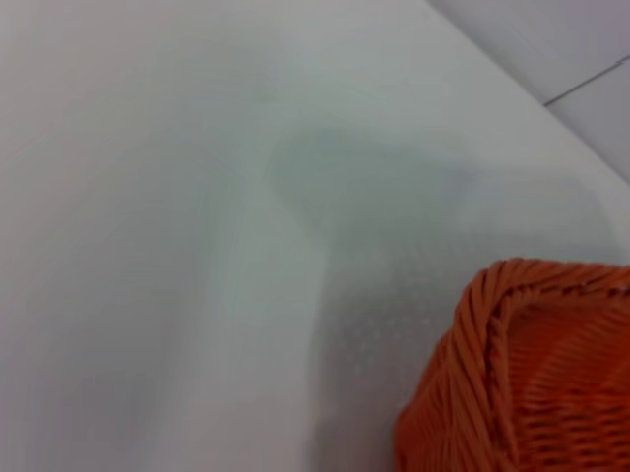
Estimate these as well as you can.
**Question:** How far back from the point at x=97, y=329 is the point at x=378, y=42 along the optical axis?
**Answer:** Approximately 14.4 cm

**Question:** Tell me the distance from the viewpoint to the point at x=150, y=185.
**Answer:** Approximately 21.8 cm

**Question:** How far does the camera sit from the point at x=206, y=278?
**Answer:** Approximately 22.0 cm

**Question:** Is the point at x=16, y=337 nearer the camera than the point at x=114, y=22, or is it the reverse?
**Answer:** The point at x=16, y=337

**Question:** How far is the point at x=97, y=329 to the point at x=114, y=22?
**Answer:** Approximately 11.9 cm

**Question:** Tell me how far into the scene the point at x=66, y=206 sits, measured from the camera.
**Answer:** Approximately 19.7 cm

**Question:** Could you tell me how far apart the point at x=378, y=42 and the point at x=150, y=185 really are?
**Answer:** Approximately 17.5 cm

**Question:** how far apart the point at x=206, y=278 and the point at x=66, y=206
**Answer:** Approximately 5.4 cm

